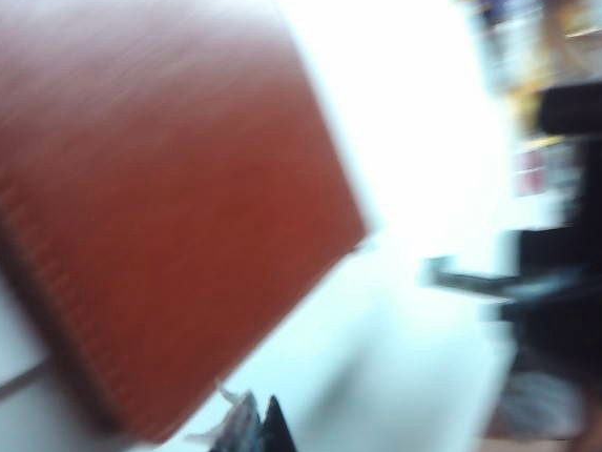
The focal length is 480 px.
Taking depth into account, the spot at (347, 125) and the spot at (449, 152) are 207 mm apart.
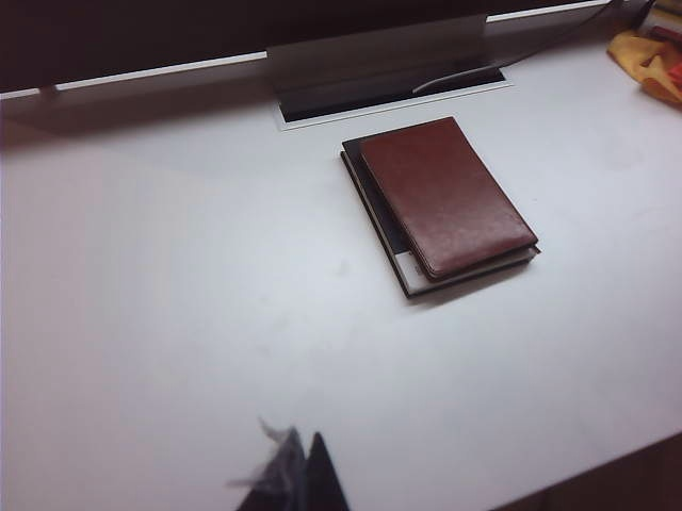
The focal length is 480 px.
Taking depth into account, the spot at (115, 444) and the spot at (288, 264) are 263 mm apart.
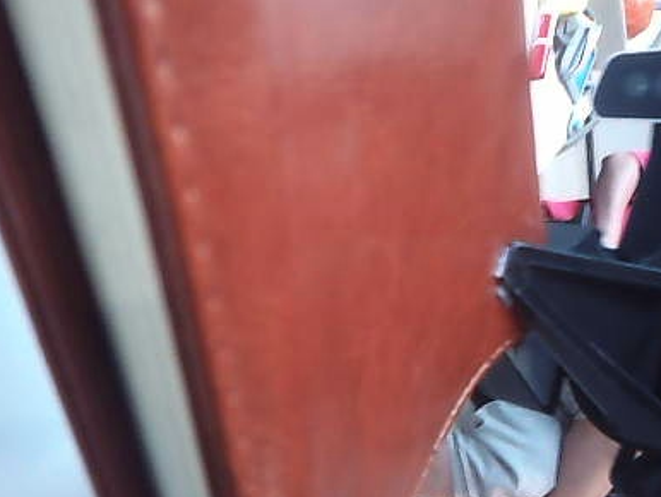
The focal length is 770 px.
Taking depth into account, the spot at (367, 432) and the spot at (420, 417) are 23 mm apart.
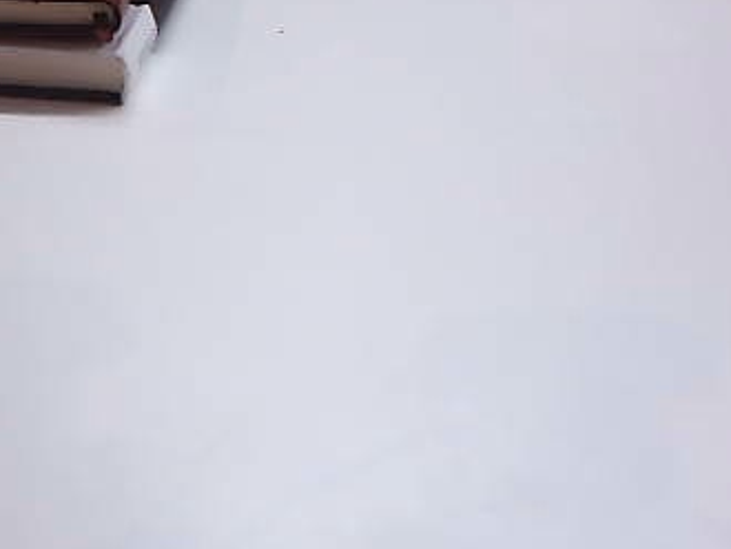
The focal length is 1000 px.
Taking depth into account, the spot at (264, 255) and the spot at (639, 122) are 189 mm apart.
